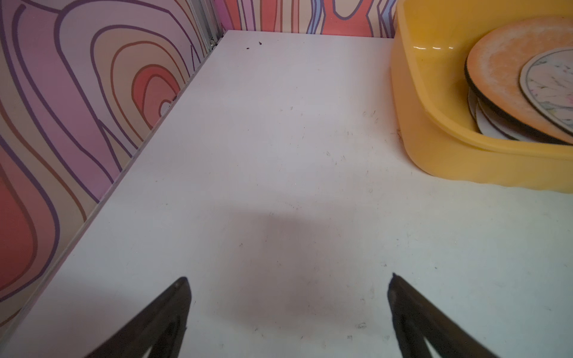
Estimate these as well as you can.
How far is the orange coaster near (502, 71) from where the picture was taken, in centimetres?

Around 23 cm.

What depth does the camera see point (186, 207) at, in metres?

Around 0.21 m.

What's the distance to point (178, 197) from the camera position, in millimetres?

Around 215 mm.

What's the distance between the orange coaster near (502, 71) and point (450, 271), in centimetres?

Around 23 cm.

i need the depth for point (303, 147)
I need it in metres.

Around 0.24 m.

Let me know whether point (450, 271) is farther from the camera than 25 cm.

No.

